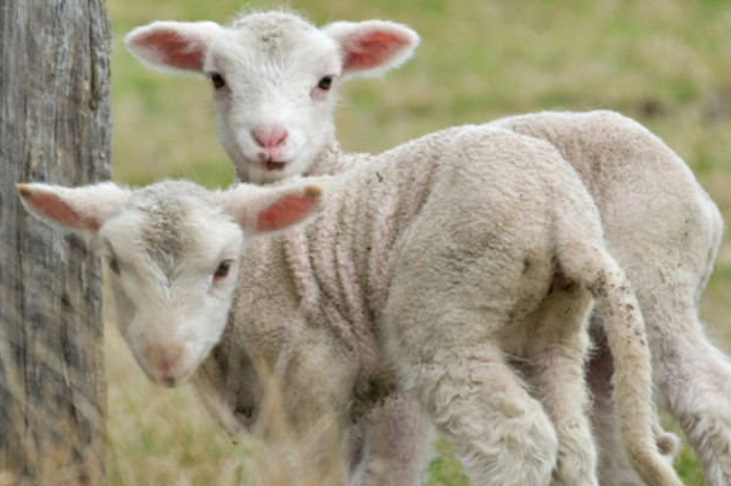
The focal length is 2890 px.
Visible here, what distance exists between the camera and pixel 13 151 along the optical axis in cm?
849

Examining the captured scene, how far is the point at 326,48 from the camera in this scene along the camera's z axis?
1193cm

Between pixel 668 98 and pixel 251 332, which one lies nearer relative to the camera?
pixel 251 332

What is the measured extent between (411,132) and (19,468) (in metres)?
19.7

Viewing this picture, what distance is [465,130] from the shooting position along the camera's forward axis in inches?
379

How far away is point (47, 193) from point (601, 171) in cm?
273

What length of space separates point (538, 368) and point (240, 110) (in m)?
2.54

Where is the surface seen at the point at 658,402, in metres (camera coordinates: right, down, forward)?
(1.07, 0.58, 10.52)

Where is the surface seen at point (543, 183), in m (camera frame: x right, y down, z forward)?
(0.57, -0.19, 9.16)

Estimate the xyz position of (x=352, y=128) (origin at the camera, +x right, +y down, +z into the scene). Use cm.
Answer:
(-13, -116, 2918)

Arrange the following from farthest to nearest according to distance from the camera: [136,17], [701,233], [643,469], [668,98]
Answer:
[136,17] > [668,98] > [701,233] > [643,469]

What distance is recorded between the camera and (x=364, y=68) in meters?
12.4

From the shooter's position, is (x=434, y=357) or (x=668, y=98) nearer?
(x=434, y=357)

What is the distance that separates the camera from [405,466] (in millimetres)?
9862

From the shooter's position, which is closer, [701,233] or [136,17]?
[701,233]

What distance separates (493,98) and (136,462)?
71.7 feet

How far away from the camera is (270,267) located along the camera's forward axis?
31.8 ft

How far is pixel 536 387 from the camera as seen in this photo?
930 centimetres

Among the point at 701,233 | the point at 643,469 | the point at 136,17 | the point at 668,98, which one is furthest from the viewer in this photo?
the point at 136,17

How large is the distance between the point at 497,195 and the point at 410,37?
11.5 ft

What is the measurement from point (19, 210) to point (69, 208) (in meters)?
0.27

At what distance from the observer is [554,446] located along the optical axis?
8594 mm

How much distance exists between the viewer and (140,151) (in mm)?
27977
